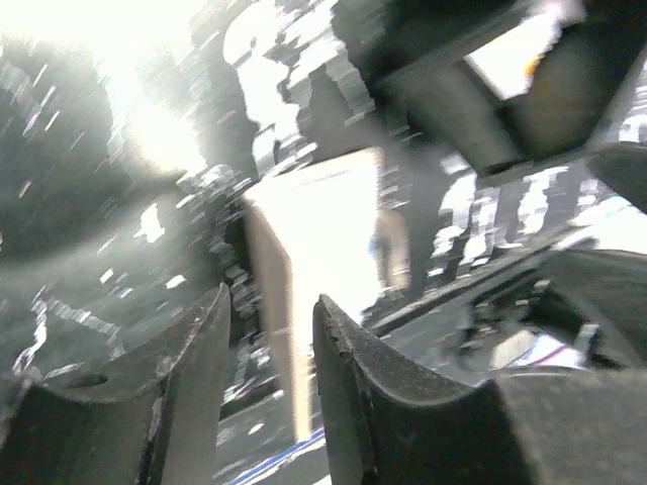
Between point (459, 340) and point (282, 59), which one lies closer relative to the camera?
point (282, 59)

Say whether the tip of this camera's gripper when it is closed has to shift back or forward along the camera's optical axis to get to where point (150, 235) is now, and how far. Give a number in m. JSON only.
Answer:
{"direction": "forward", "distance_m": 0.052}

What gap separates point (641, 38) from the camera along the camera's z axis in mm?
261

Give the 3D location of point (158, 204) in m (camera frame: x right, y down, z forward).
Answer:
(-0.077, -0.018, 0.197)

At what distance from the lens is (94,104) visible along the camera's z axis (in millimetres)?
166

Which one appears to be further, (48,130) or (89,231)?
(89,231)

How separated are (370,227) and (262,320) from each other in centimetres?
9.1

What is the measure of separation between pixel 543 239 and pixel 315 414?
0.897ft

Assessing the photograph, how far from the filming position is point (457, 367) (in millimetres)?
432

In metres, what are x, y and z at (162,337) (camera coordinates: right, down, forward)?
(-0.038, 0.022, 0.098)

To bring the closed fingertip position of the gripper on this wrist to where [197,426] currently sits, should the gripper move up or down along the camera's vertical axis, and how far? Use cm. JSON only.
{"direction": "down", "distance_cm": 2.1}

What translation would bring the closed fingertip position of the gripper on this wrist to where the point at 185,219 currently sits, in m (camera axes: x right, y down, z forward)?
(-0.049, -0.030, 0.060)

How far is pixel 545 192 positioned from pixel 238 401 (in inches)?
12.43

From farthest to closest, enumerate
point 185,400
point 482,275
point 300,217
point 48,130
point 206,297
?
1. point 482,275
2. point 300,217
3. point 48,130
4. point 206,297
5. point 185,400

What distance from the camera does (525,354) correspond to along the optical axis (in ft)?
1.653

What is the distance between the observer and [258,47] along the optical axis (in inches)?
7.84

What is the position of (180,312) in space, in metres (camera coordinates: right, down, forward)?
(-0.076, 0.037, 0.225)

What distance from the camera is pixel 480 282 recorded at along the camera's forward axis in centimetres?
39.8

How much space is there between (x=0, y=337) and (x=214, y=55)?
6.14 inches

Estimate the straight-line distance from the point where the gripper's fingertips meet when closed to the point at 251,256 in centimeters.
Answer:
9.4

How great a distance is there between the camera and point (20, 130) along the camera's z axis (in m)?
0.153

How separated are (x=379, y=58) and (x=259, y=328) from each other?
169 mm

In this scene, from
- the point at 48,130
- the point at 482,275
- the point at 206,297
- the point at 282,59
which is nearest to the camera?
the point at 206,297

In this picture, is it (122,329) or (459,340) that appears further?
(459,340)

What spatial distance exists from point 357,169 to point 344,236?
0.042 meters

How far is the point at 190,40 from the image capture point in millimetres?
180

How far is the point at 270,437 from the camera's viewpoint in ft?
1.021
